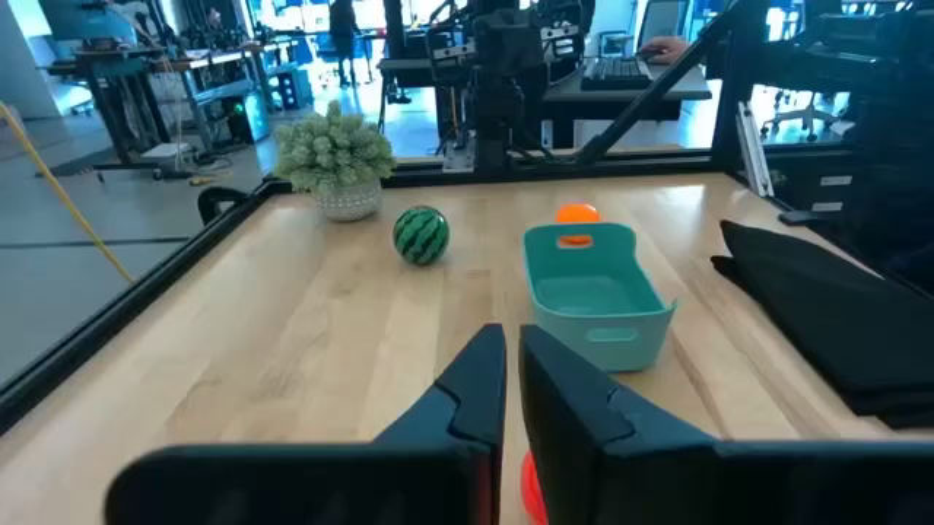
[request] A list of the two items meant to run from left to right was accidentally written right to left. Which item heads that mistaken list, the dark green striped ball or the teal tupperware?
[reply] the teal tupperware
[request] If a reach ended at the dark green striped ball instead of the teal tupperware, which way must the arm go to fix it, left or right?
[reply] right
